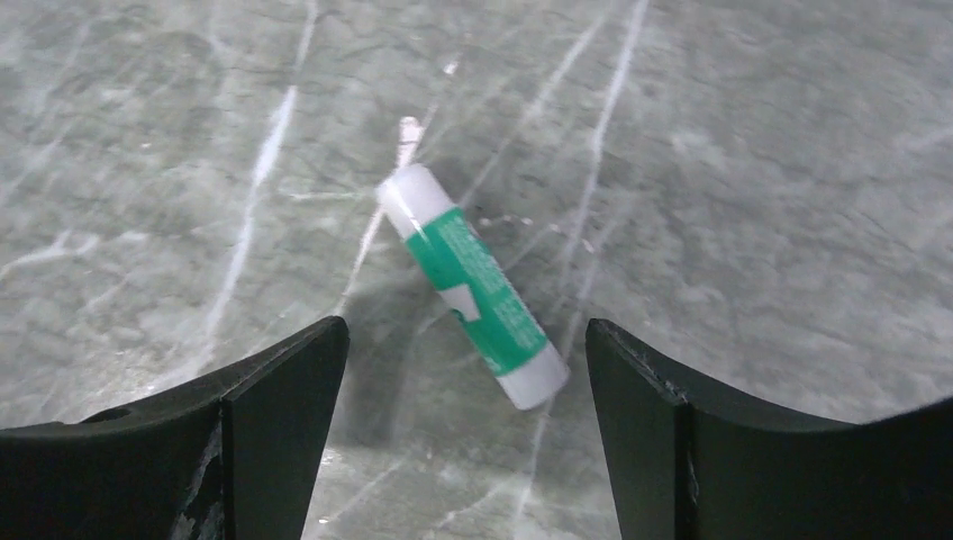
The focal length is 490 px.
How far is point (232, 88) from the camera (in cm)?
15.1
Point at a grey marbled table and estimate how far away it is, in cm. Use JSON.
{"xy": [731, 135], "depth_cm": 15.4}
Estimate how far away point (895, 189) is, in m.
0.15
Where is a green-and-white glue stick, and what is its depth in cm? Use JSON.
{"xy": [472, 287], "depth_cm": 14.0}
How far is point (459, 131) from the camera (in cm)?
15.3
